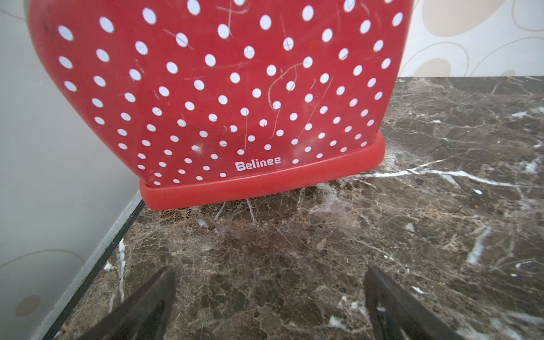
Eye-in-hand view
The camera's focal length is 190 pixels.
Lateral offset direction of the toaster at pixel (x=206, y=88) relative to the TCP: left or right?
Left
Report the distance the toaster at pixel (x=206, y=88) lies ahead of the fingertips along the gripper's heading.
Roughly 7.1 centimetres
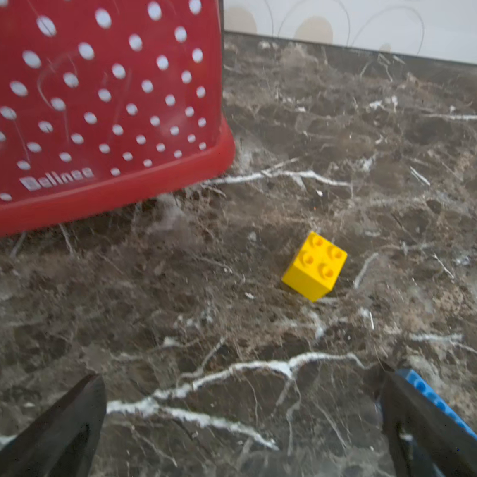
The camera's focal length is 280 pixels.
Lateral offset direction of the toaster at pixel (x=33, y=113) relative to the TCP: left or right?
Left
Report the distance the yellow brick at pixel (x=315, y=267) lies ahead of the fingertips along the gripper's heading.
Roughly 10.6 centimetres
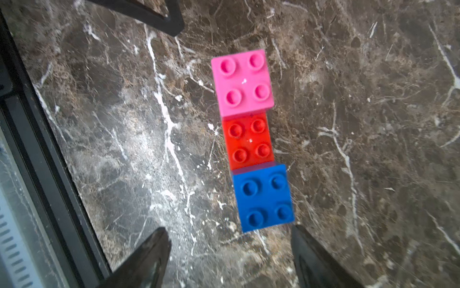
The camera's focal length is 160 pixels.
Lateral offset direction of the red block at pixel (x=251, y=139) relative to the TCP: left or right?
Right
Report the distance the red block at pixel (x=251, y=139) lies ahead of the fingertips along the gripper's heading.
Roughly 3.9 centimetres
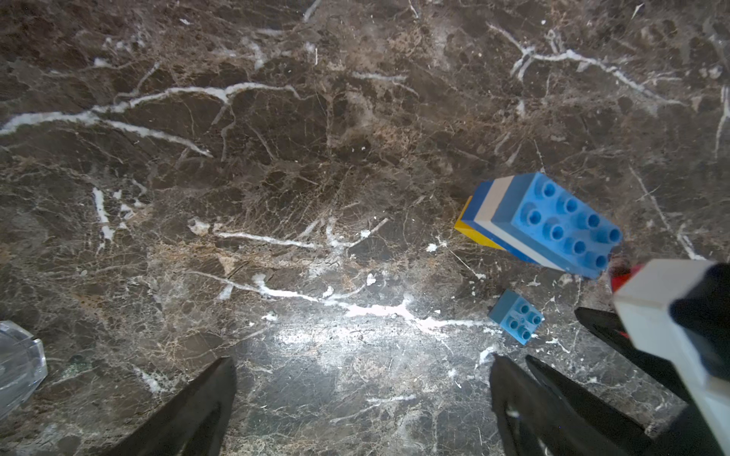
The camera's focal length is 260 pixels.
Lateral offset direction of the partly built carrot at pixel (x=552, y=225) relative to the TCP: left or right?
Right
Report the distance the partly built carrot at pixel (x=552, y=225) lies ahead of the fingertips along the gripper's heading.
Roughly 6.3 centimetres
